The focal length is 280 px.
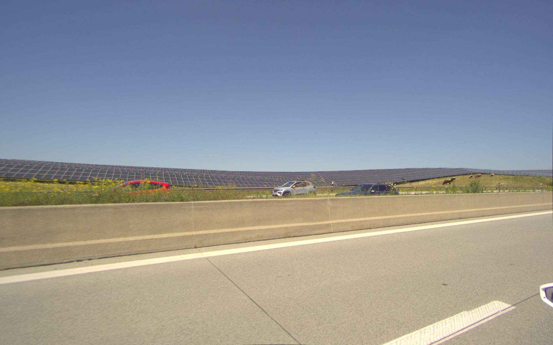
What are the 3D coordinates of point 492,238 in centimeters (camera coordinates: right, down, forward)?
(533, 152, 706)

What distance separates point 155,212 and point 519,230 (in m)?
9.61

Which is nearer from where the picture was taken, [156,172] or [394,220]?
[394,220]

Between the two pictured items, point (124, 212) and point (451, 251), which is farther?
point (451, 251)

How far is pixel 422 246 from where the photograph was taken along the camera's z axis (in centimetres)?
595

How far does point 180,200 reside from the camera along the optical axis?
594 centimetres

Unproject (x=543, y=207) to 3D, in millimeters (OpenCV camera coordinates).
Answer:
(13323, 1585, 14265)

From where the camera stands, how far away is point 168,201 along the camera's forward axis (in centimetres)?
571

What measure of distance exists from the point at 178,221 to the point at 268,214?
80.6 inches

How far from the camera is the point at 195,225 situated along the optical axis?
5.80m

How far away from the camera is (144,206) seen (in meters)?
5.41

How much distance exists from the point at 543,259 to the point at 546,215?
856 cm

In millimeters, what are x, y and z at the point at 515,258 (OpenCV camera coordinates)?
(4446, 1509, 5321)

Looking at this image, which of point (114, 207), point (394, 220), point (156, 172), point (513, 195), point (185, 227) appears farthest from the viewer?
point (156, 172)

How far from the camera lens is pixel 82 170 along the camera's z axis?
45584 mm

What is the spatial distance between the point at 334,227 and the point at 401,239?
1.70 metres

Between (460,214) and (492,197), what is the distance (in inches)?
115

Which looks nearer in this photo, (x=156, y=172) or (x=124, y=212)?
(x=124, y=212)

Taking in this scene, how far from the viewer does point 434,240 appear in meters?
6.65

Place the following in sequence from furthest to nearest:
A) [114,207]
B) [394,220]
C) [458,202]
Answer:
[458,202] > [394,220] > [114,207]

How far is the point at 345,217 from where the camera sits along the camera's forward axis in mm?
7944

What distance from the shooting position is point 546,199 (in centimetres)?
1557

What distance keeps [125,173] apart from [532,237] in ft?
170
